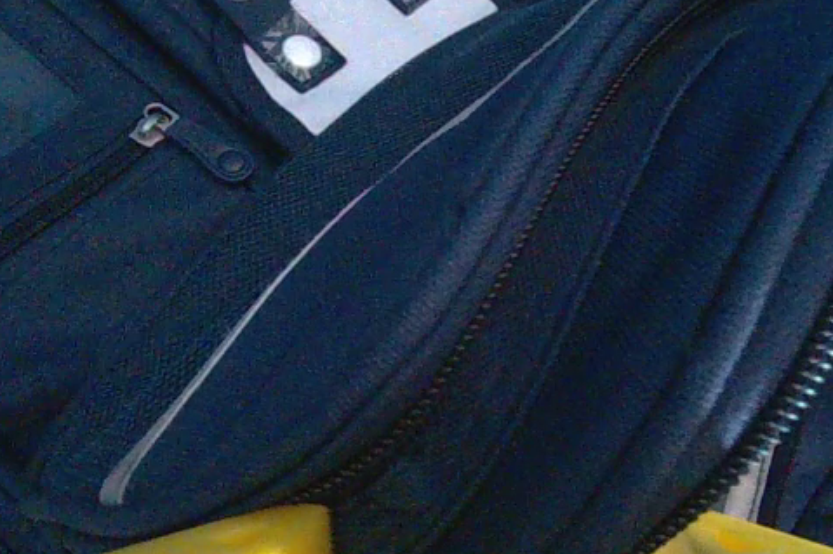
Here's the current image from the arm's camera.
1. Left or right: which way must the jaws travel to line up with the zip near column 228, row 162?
Hmm, left.
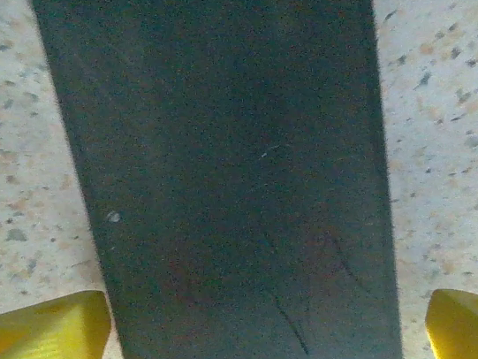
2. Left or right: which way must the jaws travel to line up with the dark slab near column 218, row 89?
Hmm, left.
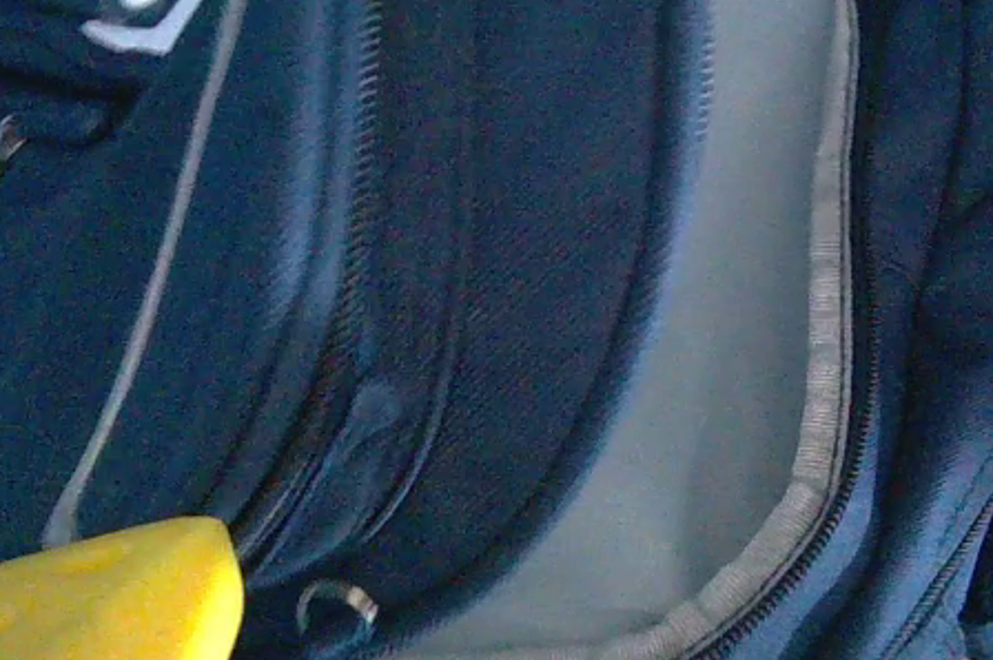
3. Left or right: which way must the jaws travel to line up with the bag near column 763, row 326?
Hmm, right.
